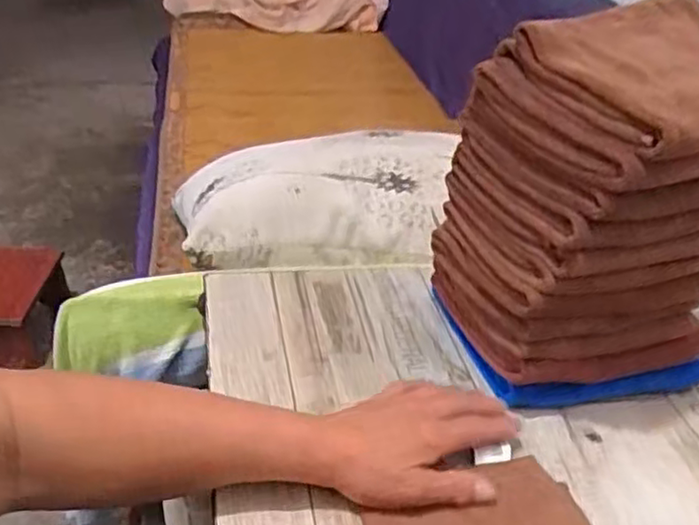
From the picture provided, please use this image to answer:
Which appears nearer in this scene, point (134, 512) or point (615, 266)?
point (615, 266)

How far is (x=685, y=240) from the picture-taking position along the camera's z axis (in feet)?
1.587

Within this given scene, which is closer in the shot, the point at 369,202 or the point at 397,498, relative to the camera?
the point at 397,498

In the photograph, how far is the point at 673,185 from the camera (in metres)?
0.443

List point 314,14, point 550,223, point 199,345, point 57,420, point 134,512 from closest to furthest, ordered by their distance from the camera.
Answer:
point 57,420 → point 550,223 → point 199,345 → point 134,512 → point 314,14

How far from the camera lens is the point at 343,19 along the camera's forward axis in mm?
2300

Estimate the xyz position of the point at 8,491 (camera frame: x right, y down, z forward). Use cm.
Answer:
(-19.2, 12.9, 34.5)

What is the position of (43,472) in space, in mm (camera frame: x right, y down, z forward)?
(-174, 119, 353)

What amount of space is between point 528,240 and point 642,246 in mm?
69

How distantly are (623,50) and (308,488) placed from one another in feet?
1.130

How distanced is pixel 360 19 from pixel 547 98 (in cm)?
197.5

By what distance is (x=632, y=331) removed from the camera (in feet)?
1.715

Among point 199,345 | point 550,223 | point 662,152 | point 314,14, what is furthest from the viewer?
point 314,14

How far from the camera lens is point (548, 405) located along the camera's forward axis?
54.8cm

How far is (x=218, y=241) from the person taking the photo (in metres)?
0.727

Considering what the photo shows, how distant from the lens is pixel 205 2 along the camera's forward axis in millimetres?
2100

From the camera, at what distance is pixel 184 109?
1.592 metres

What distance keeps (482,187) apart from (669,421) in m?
0.232

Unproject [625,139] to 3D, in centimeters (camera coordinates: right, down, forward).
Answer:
(15.4, -6.8, 41.9)

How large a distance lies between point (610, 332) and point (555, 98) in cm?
17.5

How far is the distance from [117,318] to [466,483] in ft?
1.220

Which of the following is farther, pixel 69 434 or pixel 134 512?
pixel 134 512

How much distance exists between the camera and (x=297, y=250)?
2.502ft
